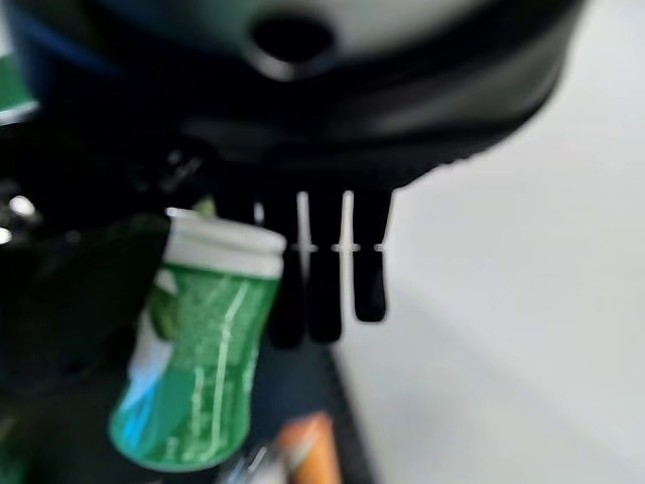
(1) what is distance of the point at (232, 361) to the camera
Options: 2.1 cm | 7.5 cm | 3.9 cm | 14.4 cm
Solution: 7.5 cm
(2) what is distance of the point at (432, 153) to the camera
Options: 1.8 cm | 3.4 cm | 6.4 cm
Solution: 6.4 cm
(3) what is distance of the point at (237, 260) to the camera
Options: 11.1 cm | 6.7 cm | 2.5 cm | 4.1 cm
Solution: 6.7 cm
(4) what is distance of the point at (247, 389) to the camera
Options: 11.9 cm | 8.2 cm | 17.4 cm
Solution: 8.2 cm
